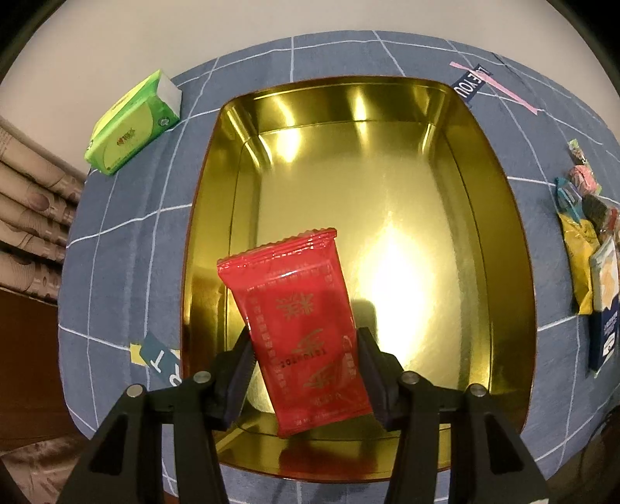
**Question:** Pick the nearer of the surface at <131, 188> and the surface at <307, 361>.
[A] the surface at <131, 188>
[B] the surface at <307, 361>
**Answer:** B

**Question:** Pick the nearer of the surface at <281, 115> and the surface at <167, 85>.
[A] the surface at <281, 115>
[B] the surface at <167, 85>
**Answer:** A

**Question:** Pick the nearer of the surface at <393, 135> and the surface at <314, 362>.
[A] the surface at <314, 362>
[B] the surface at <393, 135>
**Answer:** A

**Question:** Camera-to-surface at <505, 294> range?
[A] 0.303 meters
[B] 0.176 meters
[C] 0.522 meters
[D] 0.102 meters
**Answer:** D

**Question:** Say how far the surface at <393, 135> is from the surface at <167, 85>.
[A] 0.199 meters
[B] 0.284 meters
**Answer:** B

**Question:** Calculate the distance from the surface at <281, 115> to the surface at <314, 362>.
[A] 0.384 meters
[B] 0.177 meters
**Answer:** B

